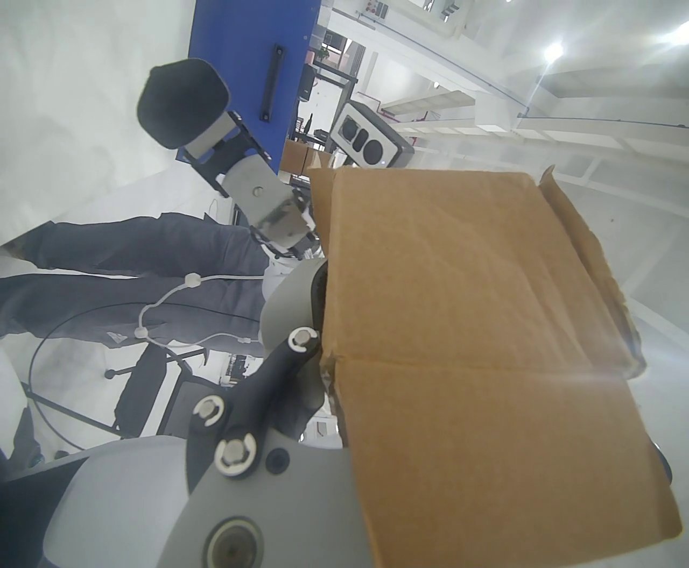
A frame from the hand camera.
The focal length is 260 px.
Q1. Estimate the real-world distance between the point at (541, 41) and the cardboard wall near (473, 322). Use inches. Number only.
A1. 260.8

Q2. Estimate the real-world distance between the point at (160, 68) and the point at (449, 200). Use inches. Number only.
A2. 7.2

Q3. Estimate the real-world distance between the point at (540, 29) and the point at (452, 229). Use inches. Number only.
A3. 260.7

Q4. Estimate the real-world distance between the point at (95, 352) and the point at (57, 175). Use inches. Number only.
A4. 69.2

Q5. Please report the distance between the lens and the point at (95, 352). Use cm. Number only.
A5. 144.8

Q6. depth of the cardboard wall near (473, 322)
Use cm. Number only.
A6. 7.3

